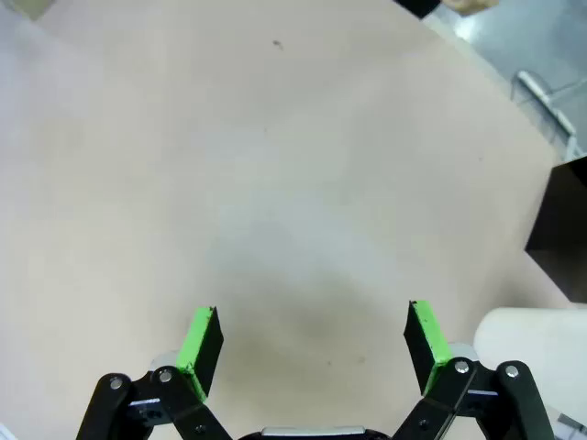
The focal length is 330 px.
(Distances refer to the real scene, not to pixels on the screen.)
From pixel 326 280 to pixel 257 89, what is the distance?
164 millimetres

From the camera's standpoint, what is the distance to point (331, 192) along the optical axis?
25.8 centimetres

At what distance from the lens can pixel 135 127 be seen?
0.244 metres

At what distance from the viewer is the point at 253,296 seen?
0.799 ft

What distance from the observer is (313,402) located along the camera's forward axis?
240 millimetres

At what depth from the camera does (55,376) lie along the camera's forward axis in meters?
0.216

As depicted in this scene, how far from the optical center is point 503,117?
28.7 cm

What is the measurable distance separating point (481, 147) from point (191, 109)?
266 mm

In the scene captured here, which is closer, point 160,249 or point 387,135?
point 160,249

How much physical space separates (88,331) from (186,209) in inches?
5.12

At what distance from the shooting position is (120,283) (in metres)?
0.233

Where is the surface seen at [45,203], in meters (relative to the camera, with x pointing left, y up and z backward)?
(0.211, 0.021, -0.229)

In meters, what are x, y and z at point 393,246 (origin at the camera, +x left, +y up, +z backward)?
(-0.080, -0.015, -0.259)

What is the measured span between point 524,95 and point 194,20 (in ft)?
5.742

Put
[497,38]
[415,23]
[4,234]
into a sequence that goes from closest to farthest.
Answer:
1. [4,234]
2. [415,23]
3. [497,38]

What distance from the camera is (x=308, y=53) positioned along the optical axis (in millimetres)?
267

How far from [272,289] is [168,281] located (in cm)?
7.9

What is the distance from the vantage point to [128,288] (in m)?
0.233

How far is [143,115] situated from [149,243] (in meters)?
0.106

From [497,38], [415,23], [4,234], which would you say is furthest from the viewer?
[497,38]

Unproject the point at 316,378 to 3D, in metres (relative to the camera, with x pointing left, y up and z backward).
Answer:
(-0.018, -0.118, -0.243)

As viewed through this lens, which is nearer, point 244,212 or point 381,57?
point 244,212

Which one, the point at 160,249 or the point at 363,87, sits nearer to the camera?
the point at 160,249
